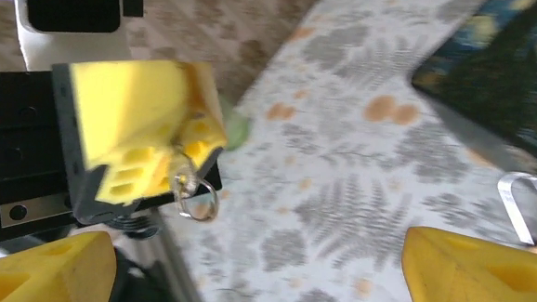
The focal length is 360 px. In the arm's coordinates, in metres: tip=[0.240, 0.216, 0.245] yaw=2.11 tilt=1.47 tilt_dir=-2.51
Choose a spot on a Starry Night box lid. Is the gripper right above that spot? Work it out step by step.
Starry Night box lid: pixel (484, 80)
Spot straight below the gripper: below the picture
Error right in the picture ≈ 0.093 m
Error up in the picture ≈ 0.167 m
Picture right, in the arm's axes = (cos(yaw), sin(yaw)) = (cos(2.11), sin(2.11)) = (-0.513, 0.858)
Picture up, in the arm's axes = (-sin(yaw), cos(yaw)) = (-0.858, -0.513)
Move = error right × picture right + error up × picture up = 0.093 × (-0.513, 0.858) + 0.167 × (-0.858, -0.513) = (-0.191, -0.006) m
New position = tip + move = (0.240, 0.216) + (-0.191, -0.006) = (0.049, 0.210) m
Distance to move = √((-0.191)² + (-0.006)²) = 0.191 m
Lined up (within 0.02 m)? 0.191 ≥ 0.02, so no
